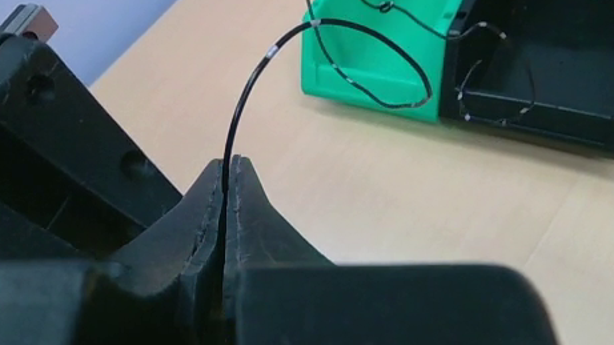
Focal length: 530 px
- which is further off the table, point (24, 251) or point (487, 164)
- point (24, 251)
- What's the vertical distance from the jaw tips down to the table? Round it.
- 24 centimetres
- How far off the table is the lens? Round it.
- 35 centimetres
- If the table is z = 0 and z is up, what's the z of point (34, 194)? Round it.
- 27 centimetres
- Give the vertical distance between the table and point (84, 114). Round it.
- 27 centimetres
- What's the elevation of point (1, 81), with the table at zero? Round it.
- 30 centimetres
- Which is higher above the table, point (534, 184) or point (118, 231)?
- point (118, 231)
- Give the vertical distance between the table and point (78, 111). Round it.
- 28 centimetres
